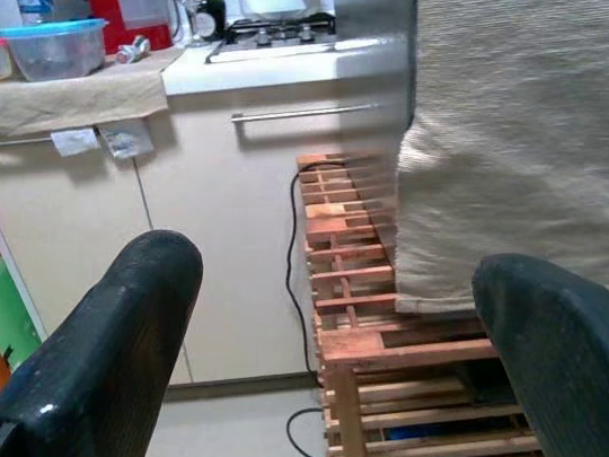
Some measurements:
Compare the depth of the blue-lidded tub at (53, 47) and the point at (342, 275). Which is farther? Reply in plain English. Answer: Probably the blue-lidded tub at (53, 47).
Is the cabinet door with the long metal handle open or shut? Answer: Shut
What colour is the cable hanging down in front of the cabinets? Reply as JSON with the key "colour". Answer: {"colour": "black"}
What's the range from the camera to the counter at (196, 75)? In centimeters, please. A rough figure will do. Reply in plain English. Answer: Estimated at 74 cm.
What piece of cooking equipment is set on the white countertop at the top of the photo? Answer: A gas stove is on the white countertop.
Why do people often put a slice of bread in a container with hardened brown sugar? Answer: The bread gives off moisture that softens the sugar.
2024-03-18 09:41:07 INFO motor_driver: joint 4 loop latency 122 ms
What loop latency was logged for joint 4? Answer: The logged loop latency for joint 4 was 122 ms.
